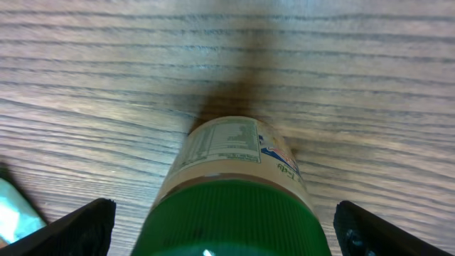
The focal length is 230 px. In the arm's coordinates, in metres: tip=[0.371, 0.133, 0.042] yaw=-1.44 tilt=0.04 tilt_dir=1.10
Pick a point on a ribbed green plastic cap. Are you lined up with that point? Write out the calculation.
Ribbed green plastic cap: pixel (237, 217)
Where the gripper would land: (228, 154)
Offset right in the image ≈ 0.004 m
Offset up in the image ≈ 0.023 m (measured parallel to the ground, though from here the point appears below the landing spot)
Image right, in the arm's axes = (cos(yaw), sin(yaw)) = (cos(-1.44), sin(-1.44)) = (0.130, -0.991)
Image up, in the arm's axes = (-sin(yaw), cos(yaw)) = (0.991, 0.130)
Move = offset right × image right + offset up × image up = 0.004 × (0.130, -0.991) + 0.023 × (0.991, 0.130) = (0.023, -0.001) m
Goal = tip + move = (0.371, 0.133) + (0.023, -0.001) = (0.394, 0.132) m
Length of the move = √(0.023² + (-0.001)²) = 0.023 m
Lined up (within 0.02 m)? 0.023 ≥ 0.02, so no
